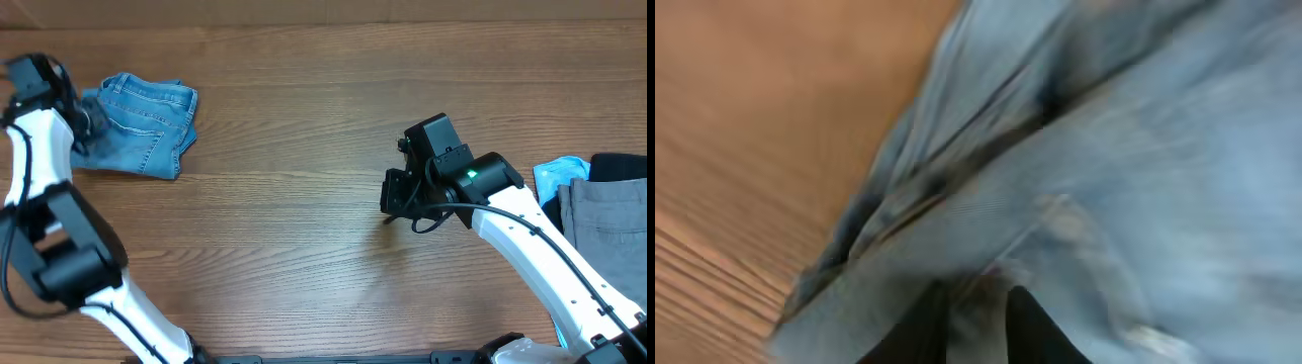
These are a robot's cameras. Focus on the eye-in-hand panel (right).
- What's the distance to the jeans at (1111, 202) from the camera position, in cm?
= 17.9
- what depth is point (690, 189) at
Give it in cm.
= 18.0
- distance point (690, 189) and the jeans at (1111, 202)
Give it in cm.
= 23.2
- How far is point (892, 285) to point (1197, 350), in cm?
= 16.9
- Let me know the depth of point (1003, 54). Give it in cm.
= 17.8
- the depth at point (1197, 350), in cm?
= 17.9
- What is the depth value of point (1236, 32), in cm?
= 17.9
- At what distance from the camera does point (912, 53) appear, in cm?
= 18.3
